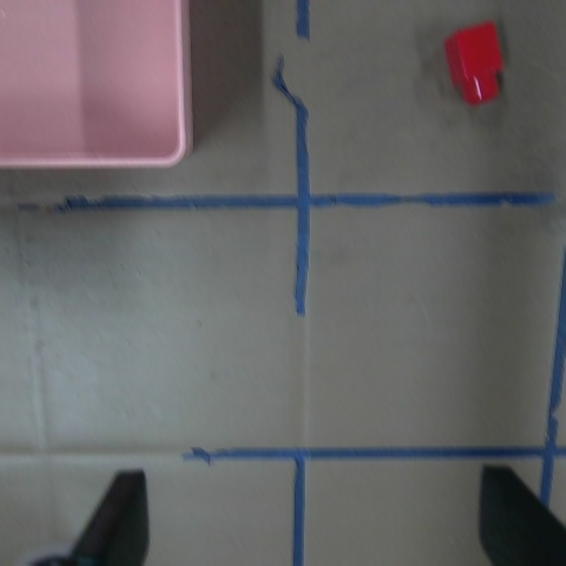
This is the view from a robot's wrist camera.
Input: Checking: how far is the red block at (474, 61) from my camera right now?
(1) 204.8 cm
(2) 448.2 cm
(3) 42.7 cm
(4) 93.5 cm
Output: (3) 42.7 cm
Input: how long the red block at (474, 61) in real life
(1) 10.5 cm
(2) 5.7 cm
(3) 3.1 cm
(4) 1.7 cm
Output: (2) 5.7 cm
